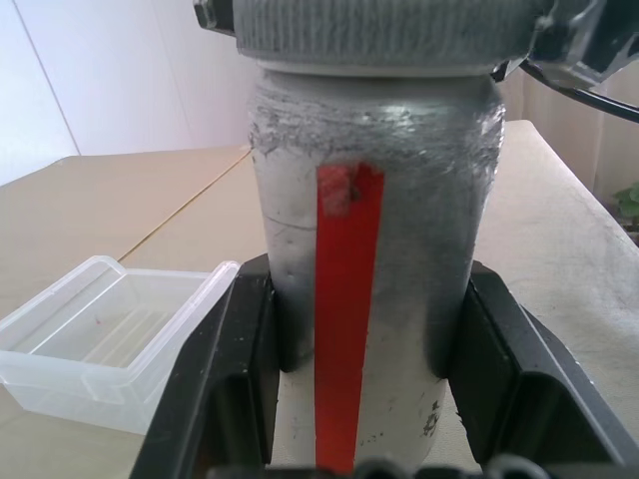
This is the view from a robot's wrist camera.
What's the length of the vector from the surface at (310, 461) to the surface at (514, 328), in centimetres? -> Around 6.0 cm.
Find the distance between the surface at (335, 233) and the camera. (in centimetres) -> Around 6.0 cm.
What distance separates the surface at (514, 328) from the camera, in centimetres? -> Around 6.5 cm.
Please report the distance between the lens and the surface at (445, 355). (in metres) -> Around 0.079 m.
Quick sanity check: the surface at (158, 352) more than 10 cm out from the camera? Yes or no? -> Yes.
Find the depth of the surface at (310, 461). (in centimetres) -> Around 9.5 cm.
